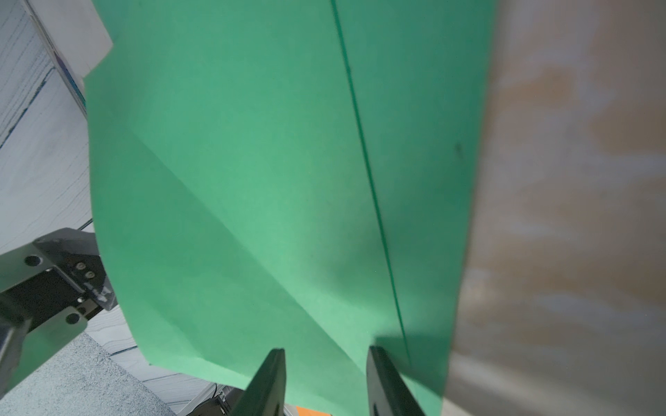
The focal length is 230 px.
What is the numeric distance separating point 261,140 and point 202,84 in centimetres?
2.4

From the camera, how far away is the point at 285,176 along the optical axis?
6.6 cm

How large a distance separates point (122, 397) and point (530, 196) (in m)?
0.962

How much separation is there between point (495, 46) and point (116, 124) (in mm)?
141

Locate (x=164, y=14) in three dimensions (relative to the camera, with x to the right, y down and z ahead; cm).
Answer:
(-4.7, -5.4, 6.7)

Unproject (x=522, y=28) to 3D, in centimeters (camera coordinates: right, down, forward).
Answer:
(2.9, -2.7, 3.5)

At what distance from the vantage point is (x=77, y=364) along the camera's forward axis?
1.829 feet

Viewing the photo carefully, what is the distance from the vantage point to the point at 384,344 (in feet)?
0.273

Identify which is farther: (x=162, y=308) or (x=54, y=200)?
(x=54, y=200)

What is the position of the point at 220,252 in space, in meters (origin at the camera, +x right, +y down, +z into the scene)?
(-0.049, 0.014, 0.104)

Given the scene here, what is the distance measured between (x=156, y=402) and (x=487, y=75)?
101.6 cm

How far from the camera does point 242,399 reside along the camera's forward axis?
0.220 ft

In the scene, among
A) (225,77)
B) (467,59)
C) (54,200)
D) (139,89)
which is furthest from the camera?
(54,200)

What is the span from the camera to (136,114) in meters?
0.098

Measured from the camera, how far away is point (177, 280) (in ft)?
0.389

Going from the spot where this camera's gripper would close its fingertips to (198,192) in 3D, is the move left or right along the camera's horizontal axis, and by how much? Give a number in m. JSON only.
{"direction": "left", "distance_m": 0.056}

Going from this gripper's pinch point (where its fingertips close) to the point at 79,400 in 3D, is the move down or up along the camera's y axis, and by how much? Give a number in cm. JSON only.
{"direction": "down", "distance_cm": 36.6}

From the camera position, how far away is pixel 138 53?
8.1 cm

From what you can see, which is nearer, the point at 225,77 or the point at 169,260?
the point at 225,77

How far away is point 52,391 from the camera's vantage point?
53.3 cm

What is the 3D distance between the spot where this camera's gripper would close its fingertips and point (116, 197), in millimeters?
123

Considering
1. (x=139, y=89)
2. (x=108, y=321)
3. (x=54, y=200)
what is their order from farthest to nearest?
1. (x=108, y=321)
2. (x=54, y=200)
3. (x=139, y=89)

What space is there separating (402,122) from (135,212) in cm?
12.8

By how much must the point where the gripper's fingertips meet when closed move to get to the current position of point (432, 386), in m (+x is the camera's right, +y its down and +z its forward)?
(0.034, 0.002, -0.017)

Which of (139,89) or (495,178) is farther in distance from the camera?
(139,89)

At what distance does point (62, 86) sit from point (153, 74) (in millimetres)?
523

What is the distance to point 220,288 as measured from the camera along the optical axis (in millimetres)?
112
